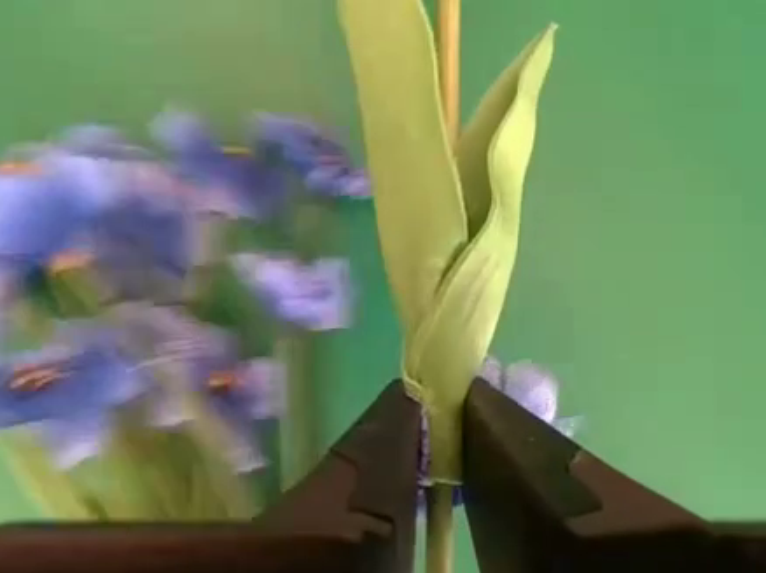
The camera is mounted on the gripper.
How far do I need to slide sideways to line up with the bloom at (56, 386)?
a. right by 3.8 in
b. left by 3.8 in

b. left by 3.8 in

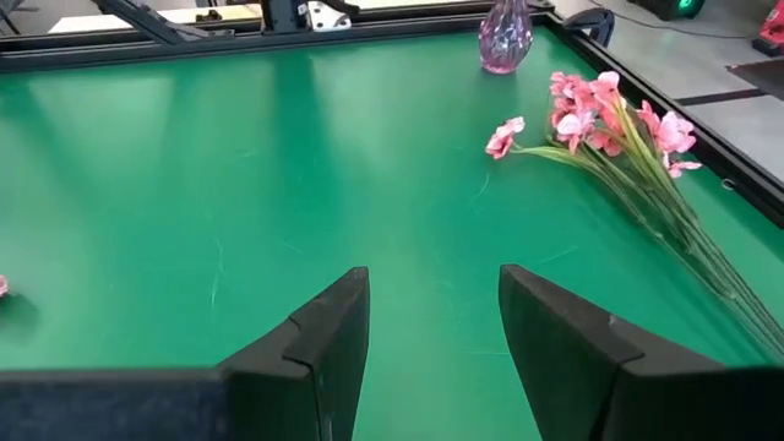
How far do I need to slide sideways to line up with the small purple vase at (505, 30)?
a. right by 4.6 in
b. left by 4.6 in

a. right by 4.6 in

